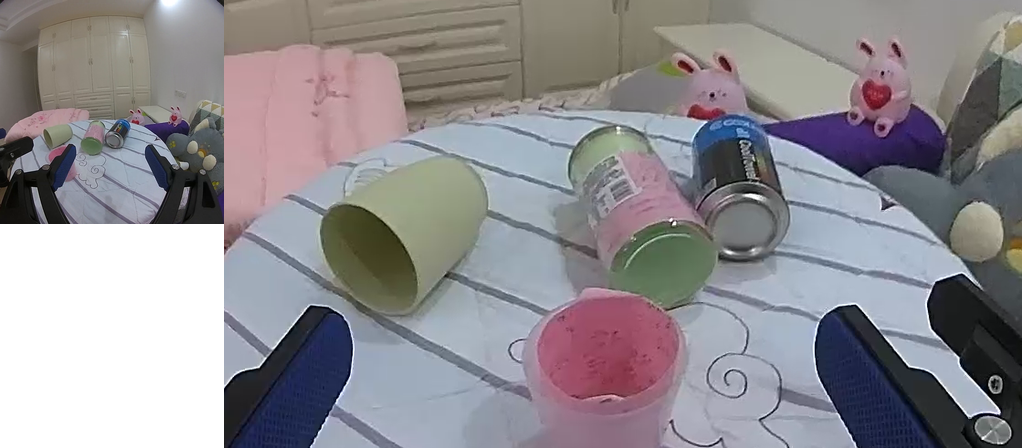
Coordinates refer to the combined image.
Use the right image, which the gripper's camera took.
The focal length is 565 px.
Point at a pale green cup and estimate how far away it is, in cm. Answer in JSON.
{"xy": [406, 236], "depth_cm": 30.0}
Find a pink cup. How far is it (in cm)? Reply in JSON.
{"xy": [605, 382], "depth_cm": 26.0}
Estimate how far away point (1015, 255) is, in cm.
60.6
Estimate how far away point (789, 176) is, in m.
0.466
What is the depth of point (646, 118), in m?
0.579
